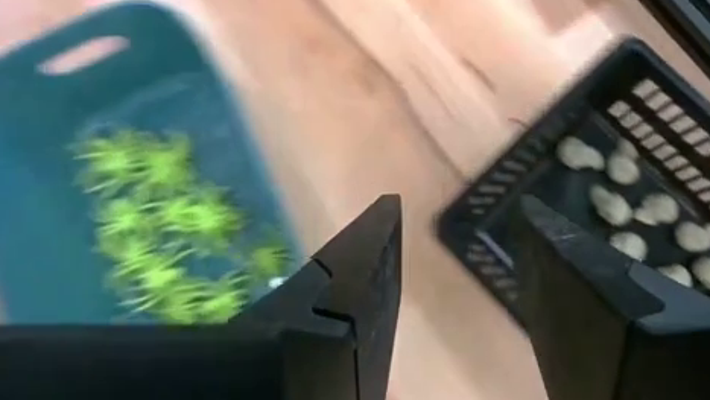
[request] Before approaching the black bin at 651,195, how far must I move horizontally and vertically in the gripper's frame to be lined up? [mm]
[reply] To center the black bin at 651,195 on the tool axis, the gripper moves 97mm to the right and 49mm down.
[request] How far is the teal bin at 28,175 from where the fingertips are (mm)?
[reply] The teal bin at 28,175 is located 214mm from the end effector's fingertips.
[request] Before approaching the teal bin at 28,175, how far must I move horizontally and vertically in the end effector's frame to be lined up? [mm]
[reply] To line the gripper up with the teal bin at 28,175 in its own frame, it should move 185mm to the left and 36mm down.
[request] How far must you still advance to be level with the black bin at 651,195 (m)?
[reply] The fingertips would come level with the black bin at 651,195 after a forward move of 0.109m.
